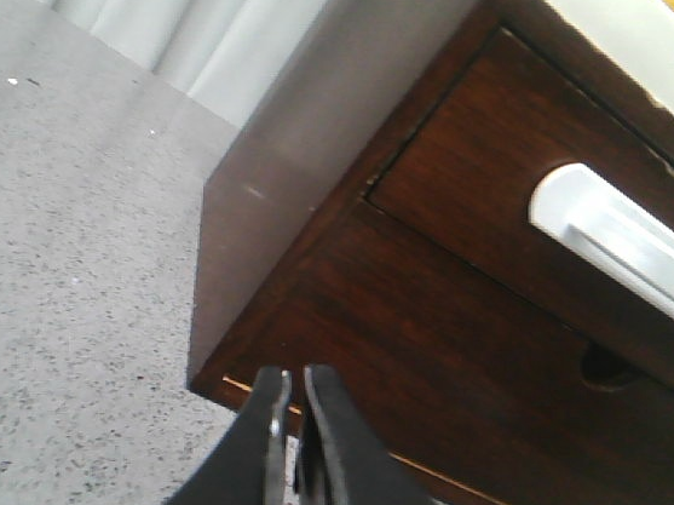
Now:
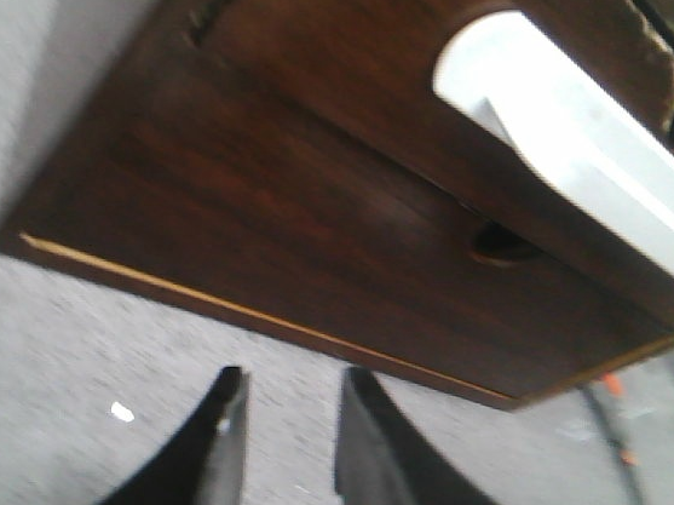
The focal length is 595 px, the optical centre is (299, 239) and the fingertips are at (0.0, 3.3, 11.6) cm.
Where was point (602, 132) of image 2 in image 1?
[659, 243]
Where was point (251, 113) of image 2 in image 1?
[400, 251]
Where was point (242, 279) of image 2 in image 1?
[389, 415]
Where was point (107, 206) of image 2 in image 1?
[288, 340]
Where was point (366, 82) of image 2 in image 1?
[481, 220]
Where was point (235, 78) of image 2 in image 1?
[391, 223]
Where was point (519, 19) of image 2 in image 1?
[582, 168]
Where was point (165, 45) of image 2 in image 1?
[347, 201]
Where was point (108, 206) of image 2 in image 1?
[289, 340]
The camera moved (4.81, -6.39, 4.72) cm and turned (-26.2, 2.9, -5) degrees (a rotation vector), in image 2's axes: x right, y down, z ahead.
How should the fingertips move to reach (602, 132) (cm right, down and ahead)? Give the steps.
Match in image 1: (659, 243)
Lens distortion: small
Corrected for the turn = (659, 243) rotated by (26.2, -2.9, 5) degrees = (661, -10)
Disparity in y = -10 - 132 = -142 px
Pixels from centre = -10 - 239 = -249 px
Depth = (focal length · move down - pixels from centre · move ahead) / disparity = (595 · (-6.39) - (-249) · 4.72) / (-142) = (-3802.05 - (-1175.28)) / (-142) = -2626.77 / (-142) = 18.5 cm
Right of the camera = (x - centre x) · depth / focal length = (602 - 299) · 18.5 / 595 = 9.4 cm
Down from the camera = (y - centre y) · depth / focal length = (132 - 239) · 18.5 / 595 = -3.3 cm
From the fingertips = (right, down, depth) - fingertips = (9.4, -3.3, 18.5) - (0.0, 3.3, 11.6) = (9.4, -6.6, 6.9) cm
If I closed now, would that point be between the fingertips? no
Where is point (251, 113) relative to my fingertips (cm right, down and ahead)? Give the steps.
Match in image 1: (400, 251)
Lens distortion: small
Corrected for the turn = (400, 251) rotated by (26.2, -2.9, 5) degrees = (388, -29)
Disparity in y = -29 - 113 = -142 px
Pixels from centre = -29 - 239 = -268 px
Depth = (focal length · move down - pixels from centre · move ahead) / disparity = (595 · (-6.39) - (-268) · 4.72) / (-142) = (-3802.05 - (-1264.96)) / (-142) = -2537.09 / (-142) = 17.9 cm
Right of the camera = (x - centre x) · depth / focal length = (251 - 299) · 17.9 / 595 = -1.4 cm
Down from the camera = (y - centre y) · depth / focal length = (113 - 239) · 17.9 / 595 = -3.8 cm
From the fingertips = (right, down, depth) - fingertips = (-1.4, -3.8, 17.9) - (0.0, 3.3, 11.6) = (-1.4, -7.1, 6.3) cm
If I closed now, would that point be between the fingertips? no
